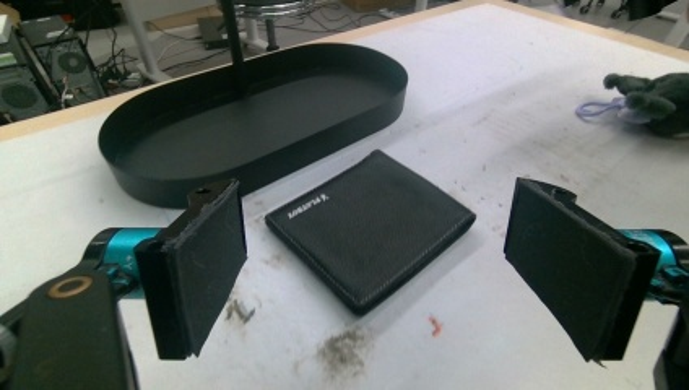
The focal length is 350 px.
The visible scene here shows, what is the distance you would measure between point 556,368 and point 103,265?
0.701ft

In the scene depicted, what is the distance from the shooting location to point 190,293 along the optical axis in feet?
0.235

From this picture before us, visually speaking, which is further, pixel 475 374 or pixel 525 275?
pixel 475 374

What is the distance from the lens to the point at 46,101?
3.928 ft

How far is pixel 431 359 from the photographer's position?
18.9 centimetres

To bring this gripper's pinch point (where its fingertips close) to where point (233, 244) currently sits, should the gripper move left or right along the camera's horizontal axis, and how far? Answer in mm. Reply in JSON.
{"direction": "left", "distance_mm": 39}

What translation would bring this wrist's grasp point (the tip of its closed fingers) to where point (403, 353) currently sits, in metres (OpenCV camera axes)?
(0.022, 0.078, 0.077)

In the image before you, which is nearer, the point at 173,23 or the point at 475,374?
the point at 475,374

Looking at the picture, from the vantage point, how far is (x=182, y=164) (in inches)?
11.73

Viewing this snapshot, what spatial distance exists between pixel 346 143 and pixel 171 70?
1827 mm

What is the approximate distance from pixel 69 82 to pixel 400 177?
1.572 m

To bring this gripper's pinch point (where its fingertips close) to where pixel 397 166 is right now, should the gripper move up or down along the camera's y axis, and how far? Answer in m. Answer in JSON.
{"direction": "up", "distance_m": 0.030}

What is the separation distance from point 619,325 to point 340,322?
0.154 meters

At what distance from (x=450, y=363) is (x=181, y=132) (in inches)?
11.62

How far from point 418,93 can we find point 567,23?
1.306 ft

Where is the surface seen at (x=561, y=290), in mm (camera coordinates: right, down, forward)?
(51, 22, 82)

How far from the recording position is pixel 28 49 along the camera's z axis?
47.39 inches

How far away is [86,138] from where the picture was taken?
32.8cm

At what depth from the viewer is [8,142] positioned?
32.3 cm

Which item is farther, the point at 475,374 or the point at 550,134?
the point at 550,134

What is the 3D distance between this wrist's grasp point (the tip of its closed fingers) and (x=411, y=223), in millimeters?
133

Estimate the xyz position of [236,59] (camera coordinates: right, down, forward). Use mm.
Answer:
(-110, -138, 357)

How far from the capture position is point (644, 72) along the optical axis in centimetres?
46.1

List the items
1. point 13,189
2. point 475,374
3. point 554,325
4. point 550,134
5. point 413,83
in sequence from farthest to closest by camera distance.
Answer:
point 413,83, point 550,134, point 13,189, point 554,325, point 475,374

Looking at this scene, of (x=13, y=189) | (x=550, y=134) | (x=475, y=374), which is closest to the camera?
(x=475, y=374)

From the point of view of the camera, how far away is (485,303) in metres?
0.214

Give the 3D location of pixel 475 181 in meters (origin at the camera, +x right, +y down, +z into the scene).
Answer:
(0.109, -0.012, 0.295)
